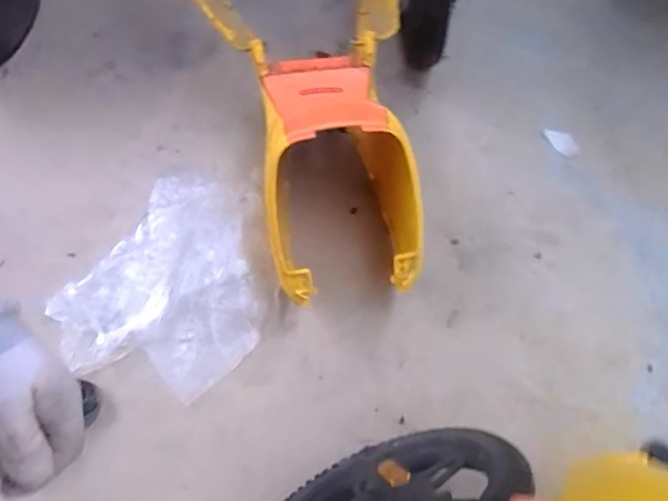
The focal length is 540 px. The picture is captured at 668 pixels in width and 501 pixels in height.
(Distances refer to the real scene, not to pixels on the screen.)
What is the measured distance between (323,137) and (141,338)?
544mm

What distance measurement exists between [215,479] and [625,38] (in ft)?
4.44

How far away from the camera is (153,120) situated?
1.29 metres

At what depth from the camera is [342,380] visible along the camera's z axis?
0.99m

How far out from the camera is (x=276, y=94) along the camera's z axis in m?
1.10

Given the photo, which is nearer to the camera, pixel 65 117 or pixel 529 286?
pixel 529 286

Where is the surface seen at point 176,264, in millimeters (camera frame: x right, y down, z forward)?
(-295, 27, 1035)

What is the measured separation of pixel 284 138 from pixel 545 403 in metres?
0.66

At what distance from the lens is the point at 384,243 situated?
1.13 m

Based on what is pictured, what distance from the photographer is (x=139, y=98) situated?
1343mm

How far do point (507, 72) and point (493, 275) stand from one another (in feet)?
1.82

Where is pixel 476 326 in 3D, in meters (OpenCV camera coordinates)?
(0.283, 0.151, 1.043)

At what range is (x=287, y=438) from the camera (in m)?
0.94

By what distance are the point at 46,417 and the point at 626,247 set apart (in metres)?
1.09

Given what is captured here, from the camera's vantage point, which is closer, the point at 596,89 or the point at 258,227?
the point at 258,227

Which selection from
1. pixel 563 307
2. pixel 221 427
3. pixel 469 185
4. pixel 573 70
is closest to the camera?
pixel 221 427

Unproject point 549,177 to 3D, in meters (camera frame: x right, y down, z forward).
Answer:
(0.484, -0.163, 1.172)

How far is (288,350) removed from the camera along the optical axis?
3.308 ft

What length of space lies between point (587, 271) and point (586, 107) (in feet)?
1.46

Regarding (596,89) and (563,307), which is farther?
(596,89)

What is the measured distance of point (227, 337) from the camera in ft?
3.33

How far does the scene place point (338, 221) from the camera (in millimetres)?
1124

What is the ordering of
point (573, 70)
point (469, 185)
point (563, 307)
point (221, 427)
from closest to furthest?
point (221, 427) < point (563, 307) < point (469, 185) < point (573, 70)
